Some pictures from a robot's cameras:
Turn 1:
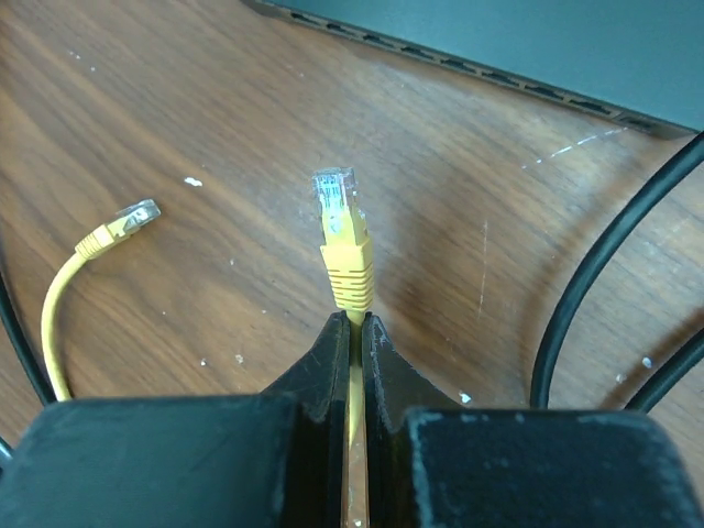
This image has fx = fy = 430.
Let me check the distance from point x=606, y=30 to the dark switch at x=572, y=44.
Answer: 0.9 centimetres
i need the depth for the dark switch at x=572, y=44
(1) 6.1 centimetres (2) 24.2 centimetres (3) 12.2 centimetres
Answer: 3
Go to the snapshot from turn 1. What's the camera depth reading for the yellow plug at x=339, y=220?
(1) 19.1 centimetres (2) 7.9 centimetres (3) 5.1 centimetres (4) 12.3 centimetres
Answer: 4
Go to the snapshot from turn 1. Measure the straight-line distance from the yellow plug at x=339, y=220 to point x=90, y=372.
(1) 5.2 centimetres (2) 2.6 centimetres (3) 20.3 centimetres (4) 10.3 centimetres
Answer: 3
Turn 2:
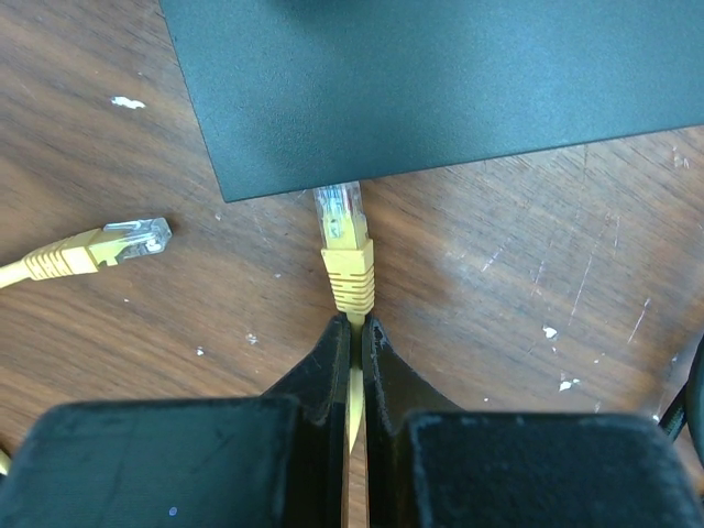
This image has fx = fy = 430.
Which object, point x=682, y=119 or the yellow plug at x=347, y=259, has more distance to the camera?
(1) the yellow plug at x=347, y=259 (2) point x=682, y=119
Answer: 1
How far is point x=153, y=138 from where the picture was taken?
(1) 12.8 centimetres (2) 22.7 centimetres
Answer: 1
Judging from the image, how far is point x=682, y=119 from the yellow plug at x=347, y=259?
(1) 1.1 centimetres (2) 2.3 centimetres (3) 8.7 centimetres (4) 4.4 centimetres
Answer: 3
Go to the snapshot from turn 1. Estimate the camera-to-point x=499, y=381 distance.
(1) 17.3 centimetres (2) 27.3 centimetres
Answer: 1
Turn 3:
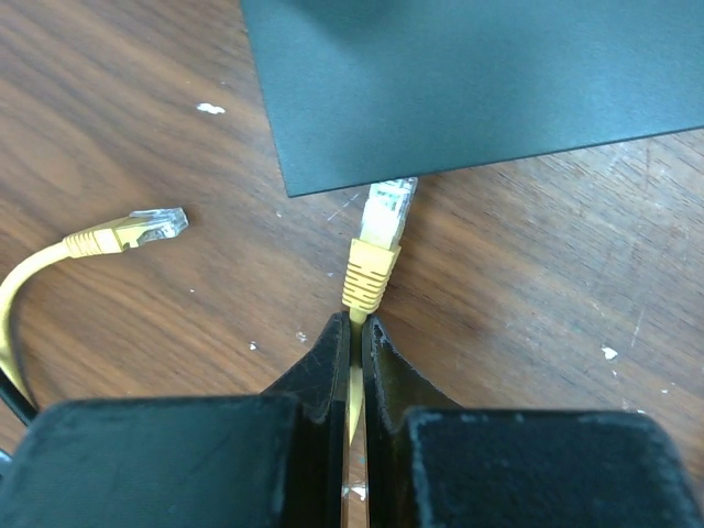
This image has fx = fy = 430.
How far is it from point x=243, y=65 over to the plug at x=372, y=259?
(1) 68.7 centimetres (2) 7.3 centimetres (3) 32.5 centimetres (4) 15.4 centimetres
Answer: 2
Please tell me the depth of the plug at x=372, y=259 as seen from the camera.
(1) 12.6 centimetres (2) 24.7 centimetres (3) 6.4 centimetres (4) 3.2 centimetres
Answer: 1
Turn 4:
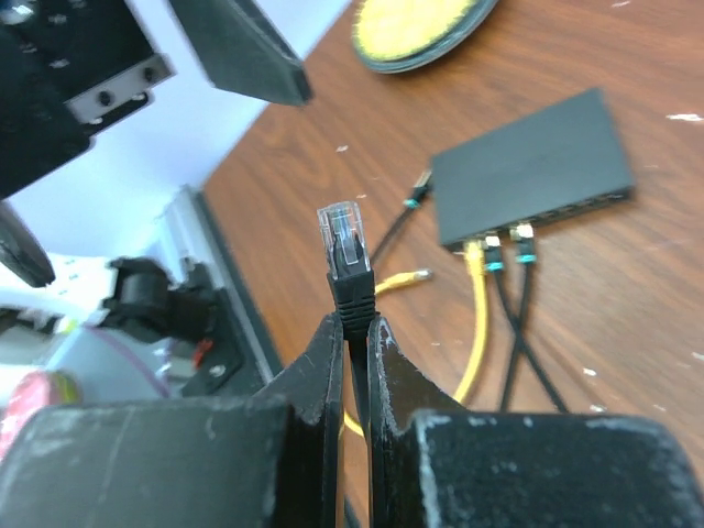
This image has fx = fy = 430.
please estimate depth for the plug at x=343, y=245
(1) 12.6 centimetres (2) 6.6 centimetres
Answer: 1
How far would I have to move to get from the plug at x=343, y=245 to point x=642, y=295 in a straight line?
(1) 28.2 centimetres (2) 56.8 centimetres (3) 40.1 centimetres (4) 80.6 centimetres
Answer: 1
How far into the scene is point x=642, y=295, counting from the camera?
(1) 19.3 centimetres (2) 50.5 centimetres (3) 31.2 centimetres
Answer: 3
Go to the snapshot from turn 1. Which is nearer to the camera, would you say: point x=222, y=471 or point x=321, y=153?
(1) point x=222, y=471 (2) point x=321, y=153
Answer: 1
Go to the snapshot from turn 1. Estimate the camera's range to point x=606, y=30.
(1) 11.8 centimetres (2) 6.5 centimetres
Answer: 1
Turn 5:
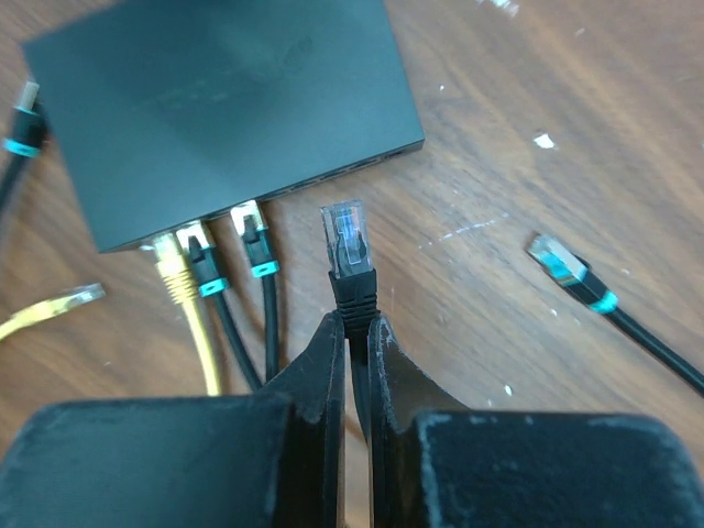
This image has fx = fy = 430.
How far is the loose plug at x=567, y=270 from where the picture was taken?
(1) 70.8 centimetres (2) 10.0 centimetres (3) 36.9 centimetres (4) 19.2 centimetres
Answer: 4
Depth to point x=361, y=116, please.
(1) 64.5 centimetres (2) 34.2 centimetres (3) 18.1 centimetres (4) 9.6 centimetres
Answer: 3
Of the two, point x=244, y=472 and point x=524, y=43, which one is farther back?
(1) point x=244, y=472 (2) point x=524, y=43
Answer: 2
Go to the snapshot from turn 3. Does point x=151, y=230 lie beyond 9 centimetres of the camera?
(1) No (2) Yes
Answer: 2
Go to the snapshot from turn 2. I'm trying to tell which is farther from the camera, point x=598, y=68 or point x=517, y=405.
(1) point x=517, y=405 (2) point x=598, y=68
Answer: 1
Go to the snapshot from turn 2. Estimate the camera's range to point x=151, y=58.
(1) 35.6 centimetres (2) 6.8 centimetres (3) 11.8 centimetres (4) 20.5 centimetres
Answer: 3
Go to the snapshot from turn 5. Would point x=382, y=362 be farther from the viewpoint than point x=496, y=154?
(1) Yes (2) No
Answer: 2
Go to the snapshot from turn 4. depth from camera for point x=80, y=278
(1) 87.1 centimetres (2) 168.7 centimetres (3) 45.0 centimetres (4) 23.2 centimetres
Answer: 3
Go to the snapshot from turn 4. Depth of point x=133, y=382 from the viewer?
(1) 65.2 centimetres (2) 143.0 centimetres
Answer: 1
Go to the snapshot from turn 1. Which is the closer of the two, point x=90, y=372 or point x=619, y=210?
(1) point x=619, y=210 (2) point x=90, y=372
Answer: 1
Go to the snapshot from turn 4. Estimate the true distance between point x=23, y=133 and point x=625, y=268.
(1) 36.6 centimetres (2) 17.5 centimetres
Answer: 1
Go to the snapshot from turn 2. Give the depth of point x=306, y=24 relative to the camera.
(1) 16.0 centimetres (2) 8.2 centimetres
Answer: 2
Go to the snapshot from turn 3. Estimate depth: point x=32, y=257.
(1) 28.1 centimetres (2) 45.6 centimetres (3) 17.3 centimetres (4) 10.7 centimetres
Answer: 3
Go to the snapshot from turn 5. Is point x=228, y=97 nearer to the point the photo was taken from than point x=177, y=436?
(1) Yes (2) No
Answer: 2
